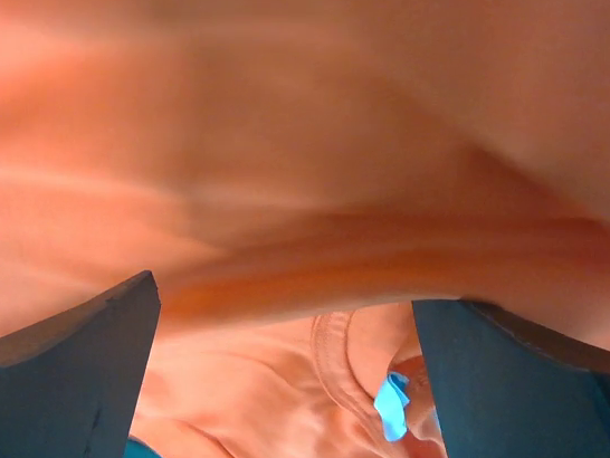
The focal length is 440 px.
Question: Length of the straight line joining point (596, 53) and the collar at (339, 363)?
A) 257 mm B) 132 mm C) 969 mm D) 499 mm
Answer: B

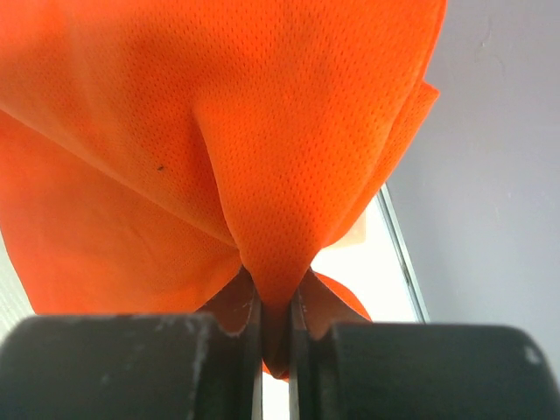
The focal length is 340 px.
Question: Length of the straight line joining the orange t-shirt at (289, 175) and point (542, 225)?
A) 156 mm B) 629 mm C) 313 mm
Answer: C

